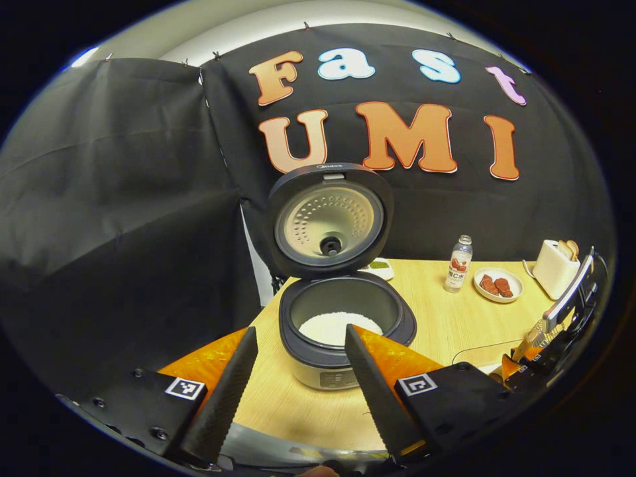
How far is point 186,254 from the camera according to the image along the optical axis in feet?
2.300

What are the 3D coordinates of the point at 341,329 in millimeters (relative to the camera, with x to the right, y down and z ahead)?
(52, 208, 392)

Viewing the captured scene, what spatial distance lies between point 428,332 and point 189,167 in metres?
1.024

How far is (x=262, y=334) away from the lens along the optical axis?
1.489ft

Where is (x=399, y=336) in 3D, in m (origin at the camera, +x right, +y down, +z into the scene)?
(0.120, 0.156, 0.259)

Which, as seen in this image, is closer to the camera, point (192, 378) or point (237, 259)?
point (192, 378)

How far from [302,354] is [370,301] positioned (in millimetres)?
200

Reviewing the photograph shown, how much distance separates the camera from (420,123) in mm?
580

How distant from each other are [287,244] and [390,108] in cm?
65.8

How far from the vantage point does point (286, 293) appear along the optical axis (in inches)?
15.59

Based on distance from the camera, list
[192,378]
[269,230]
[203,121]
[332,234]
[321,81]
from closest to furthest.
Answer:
[192,378] → [269,230] → [332,234] → [321,81] → [203,121]

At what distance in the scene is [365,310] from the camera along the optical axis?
418mm

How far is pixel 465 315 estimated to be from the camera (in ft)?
1.427

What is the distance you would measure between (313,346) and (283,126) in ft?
2.839

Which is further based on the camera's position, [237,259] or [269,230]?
[237,259]

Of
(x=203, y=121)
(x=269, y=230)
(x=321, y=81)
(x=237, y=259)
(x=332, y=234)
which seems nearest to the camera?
(x=269, y=230)

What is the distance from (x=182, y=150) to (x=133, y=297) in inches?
26.11

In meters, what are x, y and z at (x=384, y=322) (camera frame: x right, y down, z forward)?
(0.128, 0.177, 0.355)

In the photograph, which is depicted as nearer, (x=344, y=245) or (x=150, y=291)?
(x=344, y=245)

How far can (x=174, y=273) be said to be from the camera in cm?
64.3

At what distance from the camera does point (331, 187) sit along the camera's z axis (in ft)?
1.023

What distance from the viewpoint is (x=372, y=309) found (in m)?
0.399

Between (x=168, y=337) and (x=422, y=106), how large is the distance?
4.449ft
